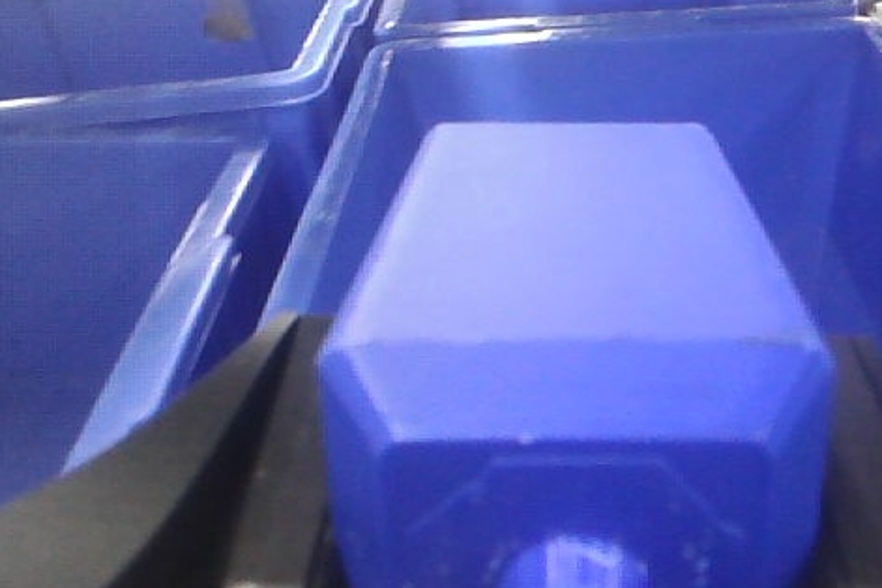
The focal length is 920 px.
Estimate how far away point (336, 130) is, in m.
0.568
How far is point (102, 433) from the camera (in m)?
0.322
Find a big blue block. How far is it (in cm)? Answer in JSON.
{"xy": [577, 362], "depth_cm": 7.5}
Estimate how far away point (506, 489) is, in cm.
6.9
